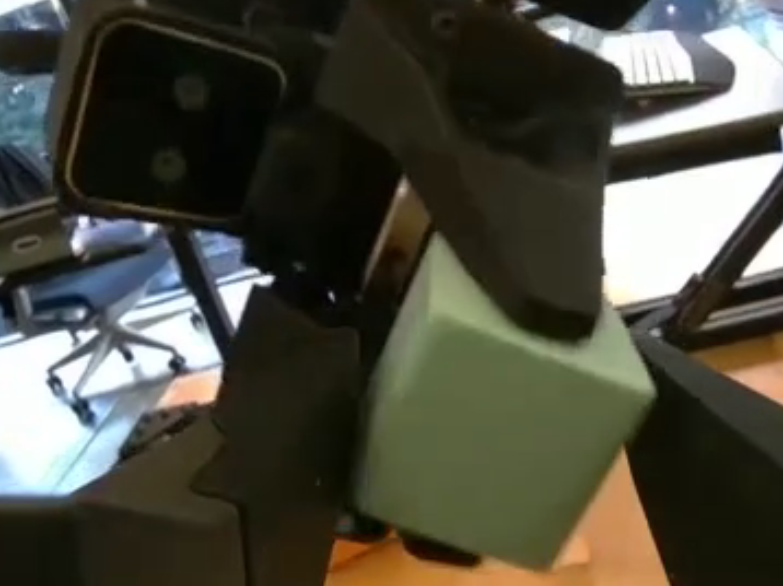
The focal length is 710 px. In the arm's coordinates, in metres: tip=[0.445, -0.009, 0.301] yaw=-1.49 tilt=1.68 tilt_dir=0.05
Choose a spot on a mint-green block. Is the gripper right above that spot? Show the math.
Mint-green block: pixel (504, 409)
Going straight down, the gripper lands at: (492, 361)
Error right in the picture ≈ 0.000 m
Error up in the picture ≈ -0.026 m
Picture right, in the arm's axes = (cos(yaw), sin(yaw)) = (cos(-1.49), sin(-1.49)) = (0.081, -0.997)
Picture up, in the arm's axes = (-sin(yaw), cos(yaw)) = (0.997, 0.081)
Move = error right · picture right + error up · picture up = 0.000 · (0.081, -0.997) + (-0.026) · (0.997, 0.081) = (-0.026, -0.002) m
New position = tip + move = (0.445, -0.009) + (-0.026, -0.002) = (0.419, -0.011) m
Length of the move = √((-0.026)² + (-0.002)²) = 0.026 m
Lined up (within 0.02 m)? 0.026 ≥ 0.02, so no
